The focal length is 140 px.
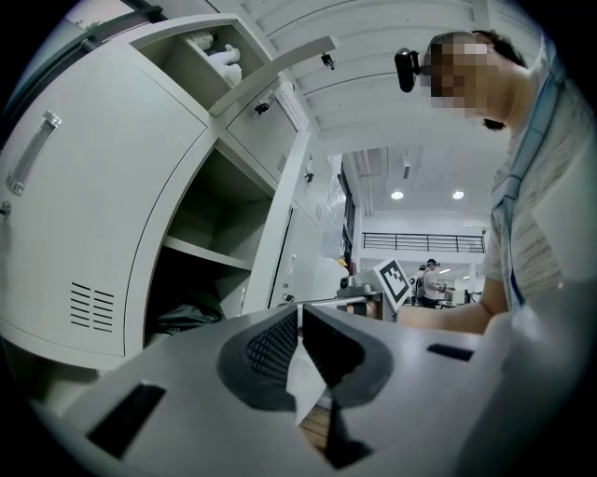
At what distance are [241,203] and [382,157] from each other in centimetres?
488.9

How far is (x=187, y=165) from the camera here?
18.6 cm

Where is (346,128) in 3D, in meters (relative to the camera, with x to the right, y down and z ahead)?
(0.552, -1.296, 1.346)

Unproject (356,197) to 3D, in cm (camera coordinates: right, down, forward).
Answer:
(236.0, -168.4, 540.7)

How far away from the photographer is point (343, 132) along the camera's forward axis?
1.346m

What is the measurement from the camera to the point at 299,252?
51.5 centimetres

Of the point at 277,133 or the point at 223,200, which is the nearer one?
the point at 277,133

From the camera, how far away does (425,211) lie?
16.123 ft

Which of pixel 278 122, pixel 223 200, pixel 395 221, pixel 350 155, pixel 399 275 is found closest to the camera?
pixel 399 275

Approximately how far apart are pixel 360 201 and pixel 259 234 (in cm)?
593.1

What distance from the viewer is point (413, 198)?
15.180 feet

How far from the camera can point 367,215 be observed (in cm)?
630.8

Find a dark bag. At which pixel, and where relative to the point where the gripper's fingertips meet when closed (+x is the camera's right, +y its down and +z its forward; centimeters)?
[186, 317], offset (-25.7, 12.0, 12.7)

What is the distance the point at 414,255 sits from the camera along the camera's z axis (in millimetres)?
4906

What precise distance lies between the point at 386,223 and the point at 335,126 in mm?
5567

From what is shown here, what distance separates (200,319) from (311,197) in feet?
1.842

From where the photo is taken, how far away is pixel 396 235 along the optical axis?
17.708 feet

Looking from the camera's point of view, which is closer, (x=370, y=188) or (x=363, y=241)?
(x=370, y=188)
